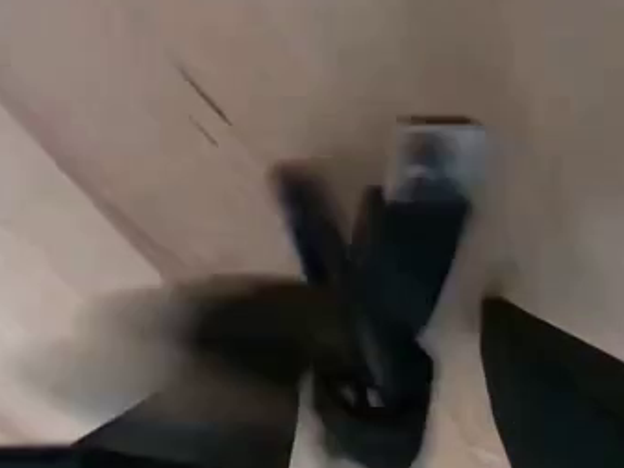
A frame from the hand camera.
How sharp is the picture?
Very blurry, with motion blur
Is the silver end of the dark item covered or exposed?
The silver end is exposed.
I need the depth offset of the surface at (278, 291) relative to the metal plug at (436, 148), please. Use a full sentence.
Measured from the camera, the surface at (278, 291) sits behind the metal plug at (436, 148) by 2.2 cm.
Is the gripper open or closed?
The gripper is open, with a gap between its jaws.
